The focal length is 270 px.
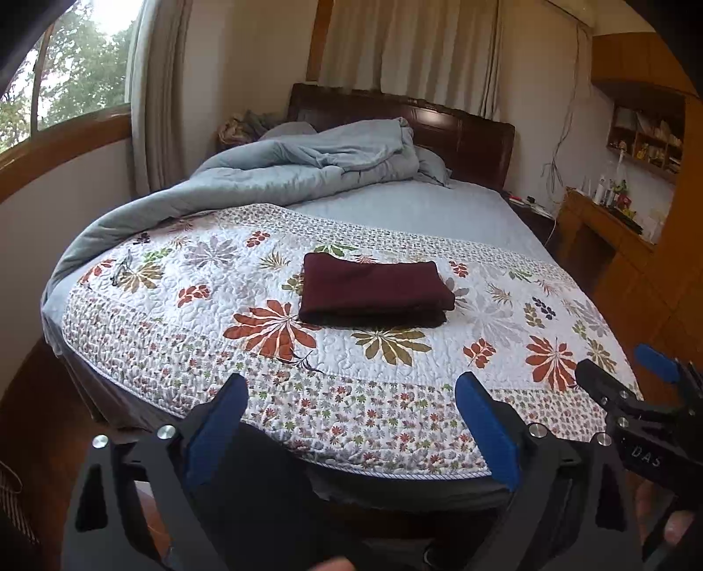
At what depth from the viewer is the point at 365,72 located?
1515mm

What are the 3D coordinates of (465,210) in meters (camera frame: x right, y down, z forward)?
(0.576, -0.448, 1.235)

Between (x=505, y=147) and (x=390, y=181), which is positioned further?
(x=505, y=147)

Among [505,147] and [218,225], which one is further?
[505,147]

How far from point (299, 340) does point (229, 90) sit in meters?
2.30

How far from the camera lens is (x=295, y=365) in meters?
0.43

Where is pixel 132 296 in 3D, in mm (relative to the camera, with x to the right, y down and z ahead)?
(-489, -6, 457)

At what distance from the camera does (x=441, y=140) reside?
1731mm

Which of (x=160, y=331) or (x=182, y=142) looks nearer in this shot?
(x=160, y=331)

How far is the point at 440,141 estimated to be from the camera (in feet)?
5.70

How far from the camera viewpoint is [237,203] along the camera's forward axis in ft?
2.81

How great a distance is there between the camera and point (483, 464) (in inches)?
12.97

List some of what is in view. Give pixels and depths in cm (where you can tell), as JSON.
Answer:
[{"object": "window", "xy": [53, 88]}, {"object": "dark headboard", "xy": [462, 132], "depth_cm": 166.6}, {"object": "rumpled blue-grey duvet", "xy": [286, 171], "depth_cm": 108.8}, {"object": "floral quilt", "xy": [396, 352], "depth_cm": 47.9}]

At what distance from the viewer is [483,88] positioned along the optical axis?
1396mm

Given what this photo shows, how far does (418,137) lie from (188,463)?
86.55 inches

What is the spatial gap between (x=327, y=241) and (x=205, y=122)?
5.393 ft

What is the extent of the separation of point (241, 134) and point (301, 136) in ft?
2.50

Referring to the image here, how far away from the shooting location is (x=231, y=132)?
5.469 feet
